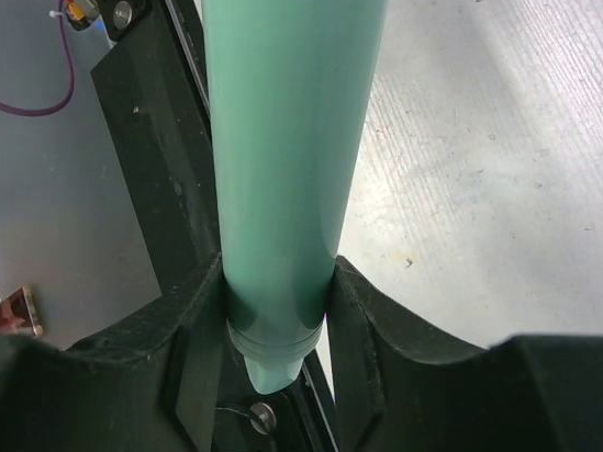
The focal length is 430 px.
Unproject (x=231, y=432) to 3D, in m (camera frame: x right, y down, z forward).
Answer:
(-0.070, 0.206, 0.433)

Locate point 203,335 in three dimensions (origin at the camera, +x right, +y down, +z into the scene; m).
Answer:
(-0.022, 0.025, 0.098)

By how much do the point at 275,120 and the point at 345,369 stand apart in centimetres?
5.8

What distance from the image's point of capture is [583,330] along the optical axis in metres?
0.28

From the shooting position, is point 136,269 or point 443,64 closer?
point 443,64

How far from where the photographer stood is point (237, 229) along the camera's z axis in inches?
4.25

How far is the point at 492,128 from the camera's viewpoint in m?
0.29

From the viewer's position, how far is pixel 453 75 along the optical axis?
11.93 inches

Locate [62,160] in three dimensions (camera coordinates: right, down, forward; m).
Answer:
(-0.316, -0.086, 0.553)

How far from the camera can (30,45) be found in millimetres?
573

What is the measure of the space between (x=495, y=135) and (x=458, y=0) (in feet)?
0.32

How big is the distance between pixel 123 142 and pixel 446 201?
36.1 cm

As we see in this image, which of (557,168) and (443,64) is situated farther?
(443,64)

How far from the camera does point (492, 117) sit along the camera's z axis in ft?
0.96

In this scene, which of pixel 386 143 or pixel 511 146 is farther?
pixel 386 143

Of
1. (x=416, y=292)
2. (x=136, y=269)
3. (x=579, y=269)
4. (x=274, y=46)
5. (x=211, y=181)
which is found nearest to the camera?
(x=274, y=46)

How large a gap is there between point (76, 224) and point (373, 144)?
0.41 metres

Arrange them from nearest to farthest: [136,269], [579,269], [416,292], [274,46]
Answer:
[274,46] < [579,269] < [416,292] < [136,269]

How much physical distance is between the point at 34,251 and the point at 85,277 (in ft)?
0.41

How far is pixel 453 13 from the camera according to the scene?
29.9 cm

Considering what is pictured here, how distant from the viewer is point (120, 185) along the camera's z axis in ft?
1.62

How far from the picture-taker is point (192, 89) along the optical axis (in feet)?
1.41

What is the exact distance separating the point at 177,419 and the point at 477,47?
30.3 cm
